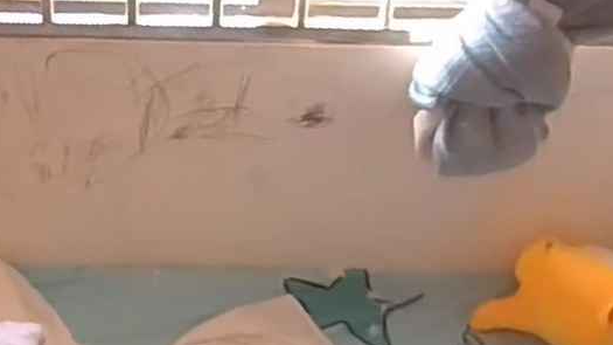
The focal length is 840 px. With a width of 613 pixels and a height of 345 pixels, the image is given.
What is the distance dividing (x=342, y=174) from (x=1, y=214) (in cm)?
56.0

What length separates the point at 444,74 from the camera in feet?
3.654

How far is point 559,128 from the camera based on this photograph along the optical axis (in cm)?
143.1

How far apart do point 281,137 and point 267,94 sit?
78 mm

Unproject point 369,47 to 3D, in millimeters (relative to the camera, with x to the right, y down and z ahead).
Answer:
(89, -183, 1257)

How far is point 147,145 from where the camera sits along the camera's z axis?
51.10 inches

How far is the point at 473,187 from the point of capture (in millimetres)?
1433

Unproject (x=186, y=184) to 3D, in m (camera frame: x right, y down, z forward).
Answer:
(-0.193, 0.019, 1.339)

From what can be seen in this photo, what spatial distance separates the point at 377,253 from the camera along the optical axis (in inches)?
56.61

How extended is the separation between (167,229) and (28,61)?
0.369 m

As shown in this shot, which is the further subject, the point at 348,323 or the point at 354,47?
the point at 348,323

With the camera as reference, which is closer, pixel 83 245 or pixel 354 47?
pixel 354 47

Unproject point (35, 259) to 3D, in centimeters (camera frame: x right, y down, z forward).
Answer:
(-45.8, 14.9, 137.7)

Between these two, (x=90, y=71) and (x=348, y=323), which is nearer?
(x=90, y=71)

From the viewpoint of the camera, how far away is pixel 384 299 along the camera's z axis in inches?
55.48

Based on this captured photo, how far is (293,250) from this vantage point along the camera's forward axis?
1407 millimetres

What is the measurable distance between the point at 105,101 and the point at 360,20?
1.297ft

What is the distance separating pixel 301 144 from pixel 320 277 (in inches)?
9.49

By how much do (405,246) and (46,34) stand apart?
0.675m

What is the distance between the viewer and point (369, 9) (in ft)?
4.004

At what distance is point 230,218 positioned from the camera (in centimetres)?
137.1
